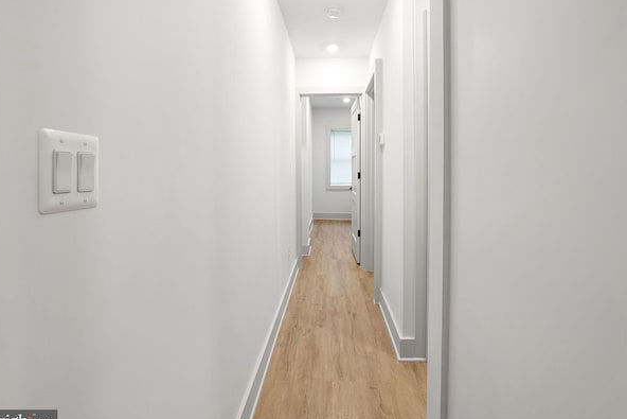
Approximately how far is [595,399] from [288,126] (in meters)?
3.76

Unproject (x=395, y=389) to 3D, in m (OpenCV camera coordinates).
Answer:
(0.47, 1.02, 2.20)

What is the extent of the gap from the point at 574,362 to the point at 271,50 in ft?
9.03

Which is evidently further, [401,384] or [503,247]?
[401,384]

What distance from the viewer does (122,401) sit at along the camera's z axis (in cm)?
78

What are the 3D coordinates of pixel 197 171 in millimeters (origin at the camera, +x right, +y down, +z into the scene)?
(-358, -118, 1217)

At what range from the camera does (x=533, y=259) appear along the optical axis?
2.46 feet

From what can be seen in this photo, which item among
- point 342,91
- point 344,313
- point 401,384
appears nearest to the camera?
point 401,384

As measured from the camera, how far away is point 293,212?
4.57 m

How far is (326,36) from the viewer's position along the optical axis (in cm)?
400

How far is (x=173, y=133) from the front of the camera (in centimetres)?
103

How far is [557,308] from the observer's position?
67 centimetres

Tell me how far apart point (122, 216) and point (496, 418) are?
0.93 m

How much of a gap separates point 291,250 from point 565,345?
12.0 ft

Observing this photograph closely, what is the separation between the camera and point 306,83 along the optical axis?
15.8 feet

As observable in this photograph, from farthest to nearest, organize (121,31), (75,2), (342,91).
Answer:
(342,91), (121,31), (75,2)

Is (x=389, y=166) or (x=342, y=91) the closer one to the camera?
(x=389, y=166)

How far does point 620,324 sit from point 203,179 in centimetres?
111

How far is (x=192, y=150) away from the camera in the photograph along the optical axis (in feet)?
3.83

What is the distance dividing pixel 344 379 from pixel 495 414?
1523 millimetres

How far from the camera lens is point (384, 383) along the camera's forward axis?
227cm

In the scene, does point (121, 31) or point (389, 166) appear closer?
point (121, 31)

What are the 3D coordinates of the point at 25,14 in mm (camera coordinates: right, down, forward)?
(-377, -256, 519)
